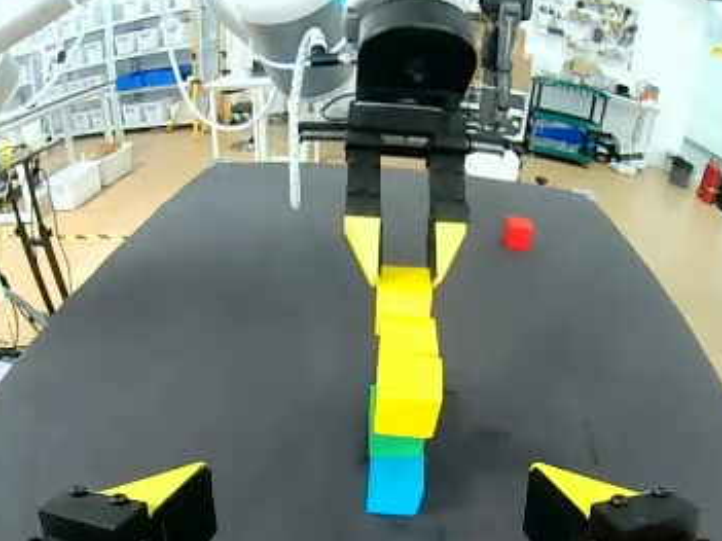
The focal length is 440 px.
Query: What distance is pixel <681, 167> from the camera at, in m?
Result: 3.495 m or so.
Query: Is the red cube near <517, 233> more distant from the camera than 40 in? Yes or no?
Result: no
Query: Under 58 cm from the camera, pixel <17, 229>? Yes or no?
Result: no
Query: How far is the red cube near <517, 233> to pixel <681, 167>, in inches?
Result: Best guess: 174.4 in.
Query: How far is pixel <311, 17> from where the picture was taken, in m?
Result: It's 0.325 m away.
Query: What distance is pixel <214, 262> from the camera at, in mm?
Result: Its depth is about 457 mm.
